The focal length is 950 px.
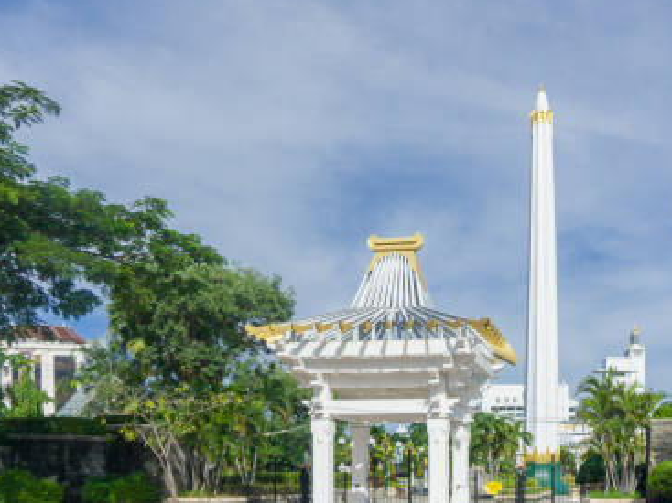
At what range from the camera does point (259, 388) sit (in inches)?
1371

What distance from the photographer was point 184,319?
33.4m

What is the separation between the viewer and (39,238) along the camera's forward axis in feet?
72.3

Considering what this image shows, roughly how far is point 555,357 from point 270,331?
28.7m

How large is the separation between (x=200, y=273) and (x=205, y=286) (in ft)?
2.88

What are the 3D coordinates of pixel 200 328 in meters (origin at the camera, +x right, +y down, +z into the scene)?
(-4.81, 2.74, 34.09)

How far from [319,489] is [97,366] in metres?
13.9

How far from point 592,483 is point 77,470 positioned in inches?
730

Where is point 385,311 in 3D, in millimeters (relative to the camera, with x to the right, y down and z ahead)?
(1377, 1680, 26400)

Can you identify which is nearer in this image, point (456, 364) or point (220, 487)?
point (456, 364)

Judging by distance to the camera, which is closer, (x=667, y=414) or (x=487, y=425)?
(x=667, y=414)

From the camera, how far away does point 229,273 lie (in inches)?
1398

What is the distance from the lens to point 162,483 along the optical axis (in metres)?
29.8

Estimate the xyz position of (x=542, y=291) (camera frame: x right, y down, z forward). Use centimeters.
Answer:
(1100, 214, 5021)

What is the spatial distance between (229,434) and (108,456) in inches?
152

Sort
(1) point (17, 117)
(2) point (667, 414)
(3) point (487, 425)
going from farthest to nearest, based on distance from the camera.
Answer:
1. (3) point (487, 425)
2. (2) point (667, 414)
3. (1) point (17, 117)

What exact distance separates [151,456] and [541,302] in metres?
26.5

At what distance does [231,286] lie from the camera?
34.9 meters

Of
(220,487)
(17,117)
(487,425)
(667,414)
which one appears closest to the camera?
(17,117)

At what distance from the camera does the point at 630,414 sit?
91.2 ft

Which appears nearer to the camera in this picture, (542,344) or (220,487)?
(220,487)

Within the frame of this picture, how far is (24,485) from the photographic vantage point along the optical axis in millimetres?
25236

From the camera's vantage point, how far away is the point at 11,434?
27.9m
